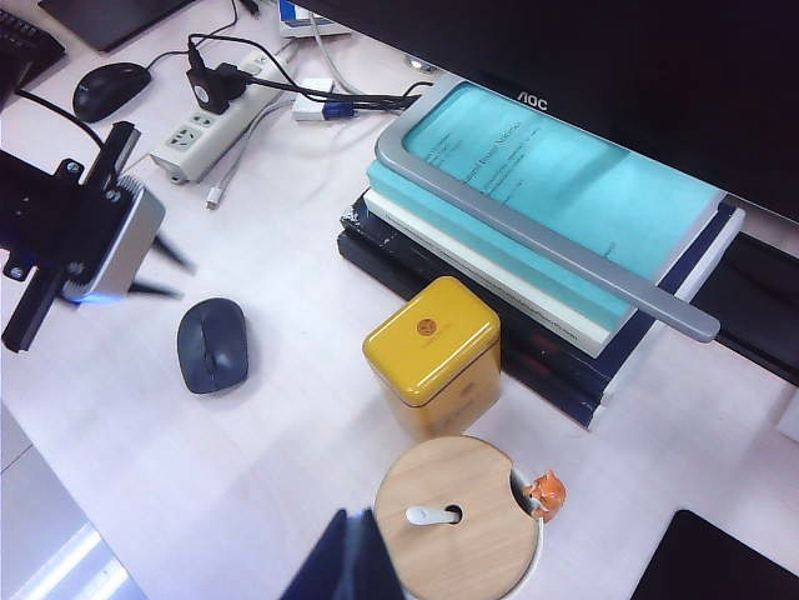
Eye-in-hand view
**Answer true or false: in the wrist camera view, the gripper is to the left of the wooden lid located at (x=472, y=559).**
true

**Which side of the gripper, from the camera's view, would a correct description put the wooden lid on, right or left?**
right

